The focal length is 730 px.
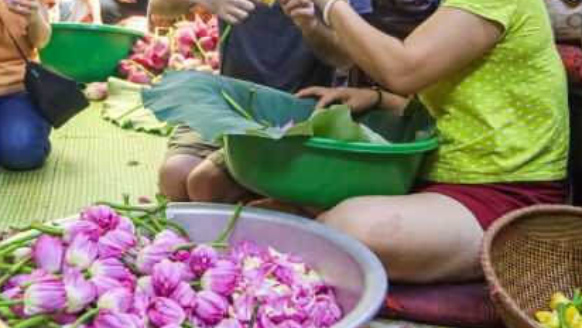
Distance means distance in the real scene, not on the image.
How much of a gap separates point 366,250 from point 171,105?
1.64 ft

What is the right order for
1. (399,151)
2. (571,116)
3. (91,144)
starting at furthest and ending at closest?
(91,144)
(571,116)
(399,151)

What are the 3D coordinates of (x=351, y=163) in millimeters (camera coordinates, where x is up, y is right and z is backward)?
(3, 114, -1448)

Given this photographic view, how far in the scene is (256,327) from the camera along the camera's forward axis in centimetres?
112

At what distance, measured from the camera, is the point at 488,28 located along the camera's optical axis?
1.47 meters

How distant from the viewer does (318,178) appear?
1473mm

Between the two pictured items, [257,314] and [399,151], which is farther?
[399,151]

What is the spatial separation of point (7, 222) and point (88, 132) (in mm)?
1001

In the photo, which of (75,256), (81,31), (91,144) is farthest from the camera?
(81,31)

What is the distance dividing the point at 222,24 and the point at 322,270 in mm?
1957

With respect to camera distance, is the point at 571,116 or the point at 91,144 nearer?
the point at 571,116

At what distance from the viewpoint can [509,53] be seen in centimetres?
153

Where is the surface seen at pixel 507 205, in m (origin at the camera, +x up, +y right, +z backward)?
(-0.08, 0.43, -1.55)

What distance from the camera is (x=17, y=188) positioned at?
7.26 ft

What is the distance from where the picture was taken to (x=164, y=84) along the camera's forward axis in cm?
157

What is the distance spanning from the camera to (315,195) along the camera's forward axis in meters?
1.52

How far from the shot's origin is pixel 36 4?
80.9 inches

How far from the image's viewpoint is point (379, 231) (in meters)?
1.44

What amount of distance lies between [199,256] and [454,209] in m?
0.57

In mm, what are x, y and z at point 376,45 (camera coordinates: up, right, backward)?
(242, 172, -1500)

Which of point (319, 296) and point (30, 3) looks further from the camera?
point (30, 3)

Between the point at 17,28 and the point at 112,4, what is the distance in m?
1.95

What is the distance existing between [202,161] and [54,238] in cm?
67
